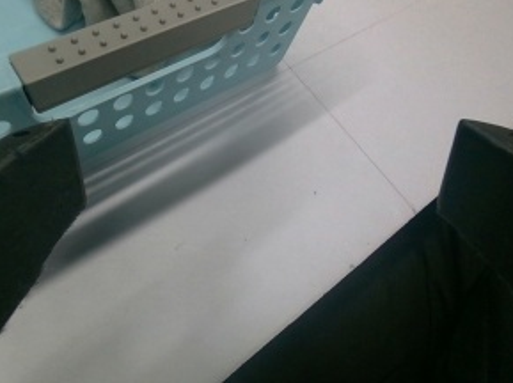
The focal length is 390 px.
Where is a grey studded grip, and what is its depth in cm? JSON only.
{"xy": [135, 41], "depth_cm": 10.8}
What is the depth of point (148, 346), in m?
0.15
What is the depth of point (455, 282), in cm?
26.8
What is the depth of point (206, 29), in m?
0.12
